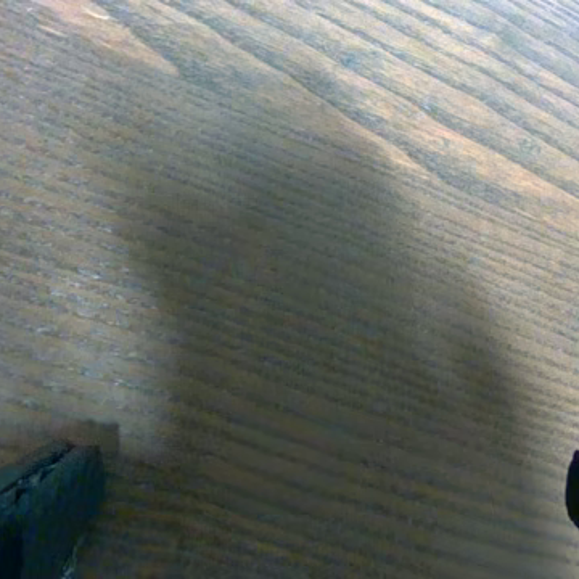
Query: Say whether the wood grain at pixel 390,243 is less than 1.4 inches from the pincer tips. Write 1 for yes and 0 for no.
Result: 0
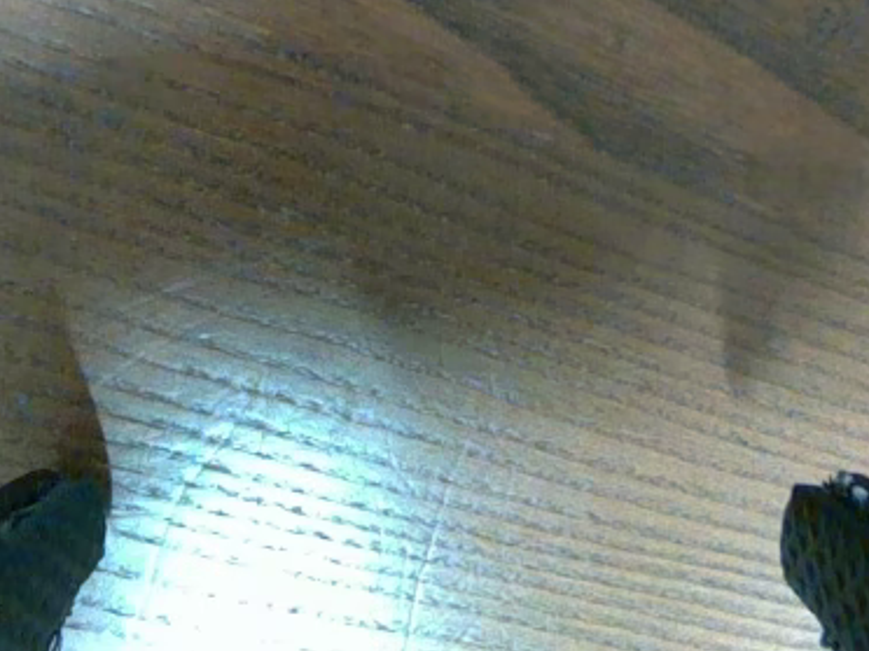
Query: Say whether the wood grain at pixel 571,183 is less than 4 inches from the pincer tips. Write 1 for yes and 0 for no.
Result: 1
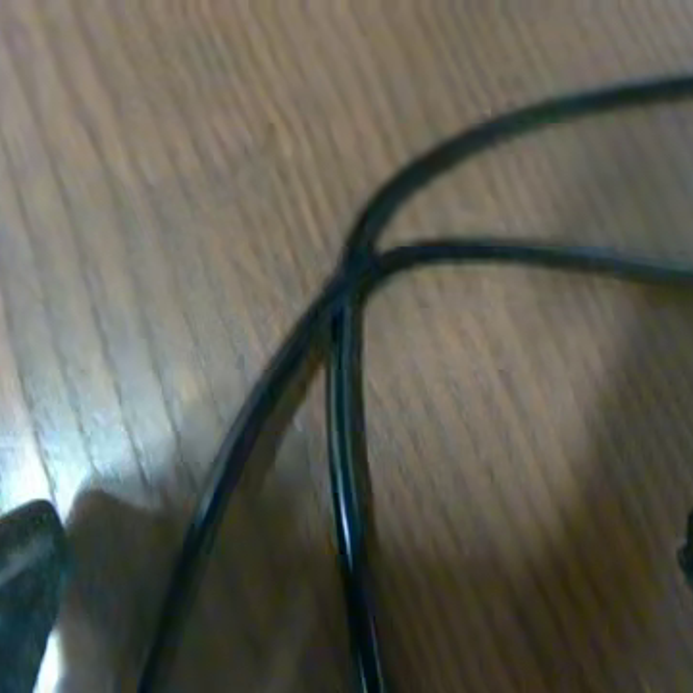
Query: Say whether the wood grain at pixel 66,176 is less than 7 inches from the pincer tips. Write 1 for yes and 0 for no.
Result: 1
